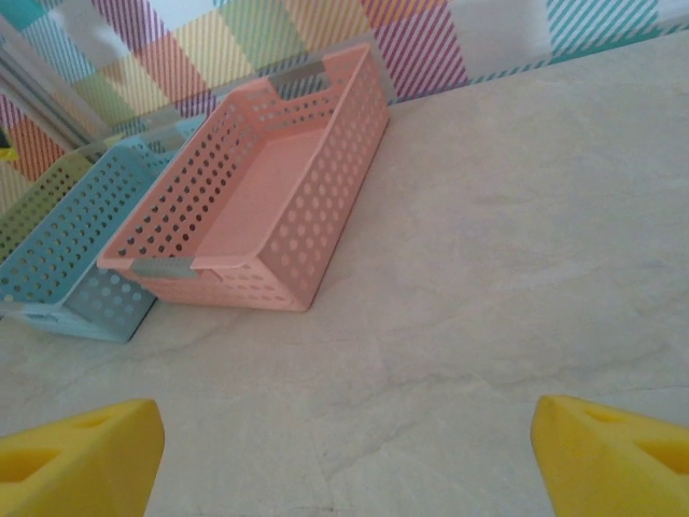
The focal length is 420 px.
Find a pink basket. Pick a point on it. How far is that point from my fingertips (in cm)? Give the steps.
Where the fingertips would meet: pixel (346, 419), depth ≈ 9.3 cm
Pink basket: pixel (301, 215), depth ≈ 33.0 cm
Ahead = object depth - fingertip depth = 33.0 - 9.3 = 23.7 cm
Right of the fingertips ≈ -3.1 cm
Down from the fingertips ≈ -6.9 cm
Distance = √(ahead² + right² + down²) = √(23.7² + (-3.1)² + (-6.9)²) = 24.9 cm
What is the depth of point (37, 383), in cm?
46.7
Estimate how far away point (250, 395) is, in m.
0.320
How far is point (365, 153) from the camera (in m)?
0.424
